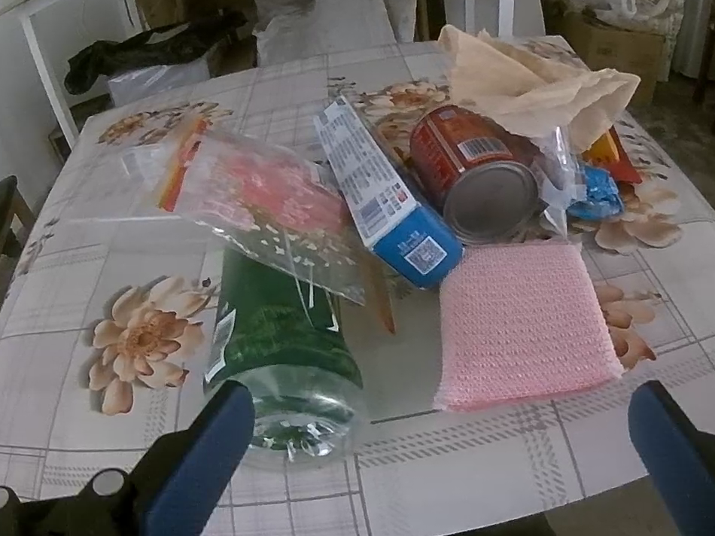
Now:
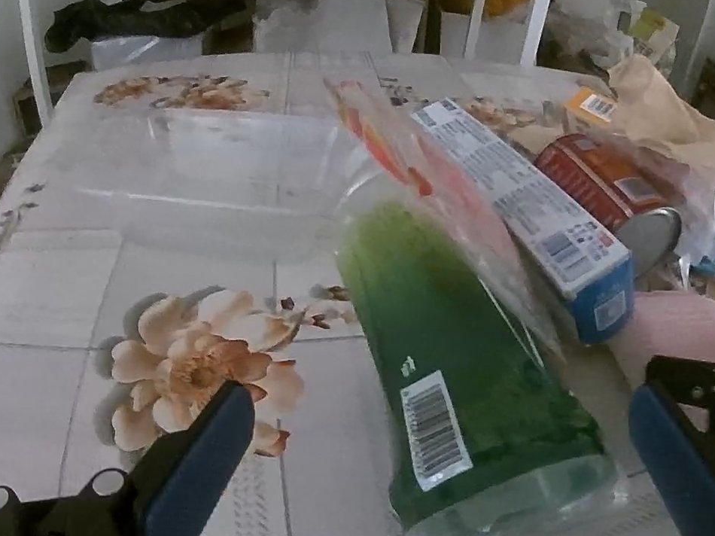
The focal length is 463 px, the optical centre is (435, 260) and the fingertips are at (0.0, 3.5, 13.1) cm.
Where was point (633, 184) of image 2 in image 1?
[476, 144]
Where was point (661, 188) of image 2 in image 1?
[515, 143]
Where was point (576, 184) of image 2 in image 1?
[429, 151]
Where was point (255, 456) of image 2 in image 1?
[164, 387]
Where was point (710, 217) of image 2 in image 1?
[558, 162]
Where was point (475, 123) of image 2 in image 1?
[352, 114]
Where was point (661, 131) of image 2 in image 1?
[496, 87]
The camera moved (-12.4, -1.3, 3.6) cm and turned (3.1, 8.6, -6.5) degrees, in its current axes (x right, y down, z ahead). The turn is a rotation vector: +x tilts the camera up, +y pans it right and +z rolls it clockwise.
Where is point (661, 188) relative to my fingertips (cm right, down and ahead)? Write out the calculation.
Same point in image 1: (515, 143)
Lens distortion: too large to triangulate
Depth ~ 25.6 cm
Right of the camera ~ 13.8 cm
Down from the camera ~ -4.4 cm
From the fingertips = (right, down, depth) - fingertips = (13.8, -4.4, 25.6) - (0.0, 3.5, 13.1) = (13.8, -7.9, 12.5) cm
Between the fingers? no
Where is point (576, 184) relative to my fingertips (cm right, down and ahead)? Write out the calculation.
Same point in image 1: (429, 151)
Lens distortion: small
Corrected for the turn = (429, 151) rotated by (-3.1, -8.6, 6.5) degrees = (370, 172)
Disparity in x = 370 - 576 = -206 px
Pixels from centre = 370 - 435 = -65 px
Depth = (focal length * move right - pixels from centre * move ahead) / disparity = (463 * (-12.4) - (-65) * 3.6) / (-206) = (-5741.2 - (-234)) / (-206) = -5507.2 / (-206) = 26.7 cm
Right of the camera ~ 8.5 cm
Down from the camera ~ -4.5 cm
From the fingertips = (right, down, depth) - fingertips = (8.5, -4.5, 26.7) - (0.0, 3.5, 13.1) = (8.5, -8.0, 13.6) cm
Between the fingers? no
